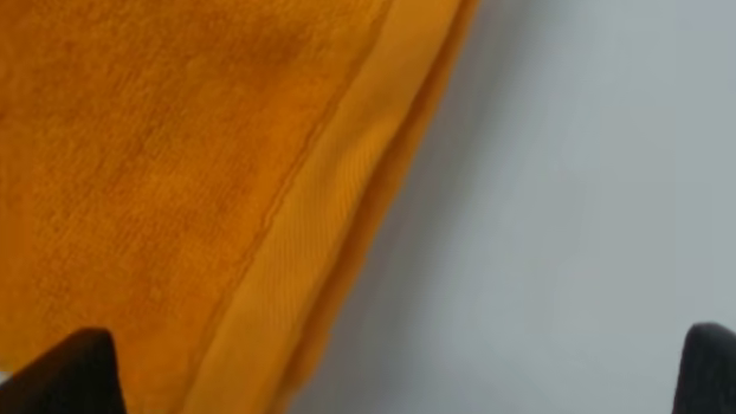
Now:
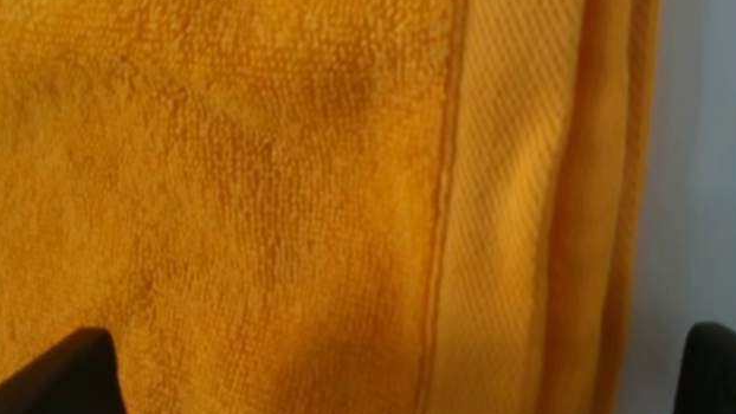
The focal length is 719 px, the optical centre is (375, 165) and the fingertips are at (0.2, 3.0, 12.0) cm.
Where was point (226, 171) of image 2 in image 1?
[145, 58]
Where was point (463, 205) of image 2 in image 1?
[323, 148]
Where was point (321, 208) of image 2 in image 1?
[208, 115]
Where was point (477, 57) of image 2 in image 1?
[368, 71]
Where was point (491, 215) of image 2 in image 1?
[338, 162]
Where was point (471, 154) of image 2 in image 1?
[342, 121]
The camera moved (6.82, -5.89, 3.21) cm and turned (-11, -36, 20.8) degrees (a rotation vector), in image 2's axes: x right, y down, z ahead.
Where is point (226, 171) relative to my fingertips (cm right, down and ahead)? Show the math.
Match in image 1: (145, 58)
Lens distortion: small
Corrected for the turn = (145, 58) rotated by (11, 36, -20.8) degrees = (552, -80)
Disparity in x = 552 − 226 = 326 px
Pixels from centre = 552 − 375 = 177 px
Depth = (focal length × move right − pixels from centre × move ahead) ÷ disparity = (719 × 6.82 − 177 × 3.21) ÷ 326 = (4903.58 − 568.17) ÷ 326 = 4335.41 ÷ 326 = 13.3 cm
Right of the camera = (x − centre x) × depth ÷ focal length = (226 − 375) × 13.3 ÷ 719 = -2.8 cm
Down from the camera = (y − centre y) × depth ÷ focal length = (171 − 165) × 13.3 ÷ 719 = 0.1 cm
Offset = (right, down, depth) − fingertips = (-2.8, 0.1, 13.3) − (0.2, 3.0, 12.0) = (-3.0, -2.9, 1.3) cm
Between the fingers? no
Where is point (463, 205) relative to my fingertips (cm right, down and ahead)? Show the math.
Match in image 1: (323, 148)
Lens distortion: small
Corrected for the turn = (323, 148) rotated by (11, 36, -20.8) degrees = (783, -80)
Disparity in x = 783 − 463 = 320 px
Pixels from centre = 783 − 375 = 408 px
Depth = (focal length × move right − pixels from centre × move ahead) ÷ disparity = (719 × 6.82 − 408 × 3.21) ÷ 320 = (4903.58 − 1309.68) ÷ 320 = 3593.9 ÷ 320 = 11.2 cm
Right of the camera = (x − centre x) × depth ÷ focal length = (463 − 375) × 11.2 ÷ 719 = 1.4 cm
Down from the camera = (y − centre y) × depth ÷ focal length = (205 − 165) × 11.2 ÷ 719 = 0.6 cm
Offset = (right, down, depth) − fingertips = (1.4, 0.6, 11.2) − (0.2, 3.0, 12.0) = (1.2, -2.4, -0.8) cm
Between the fingers? no
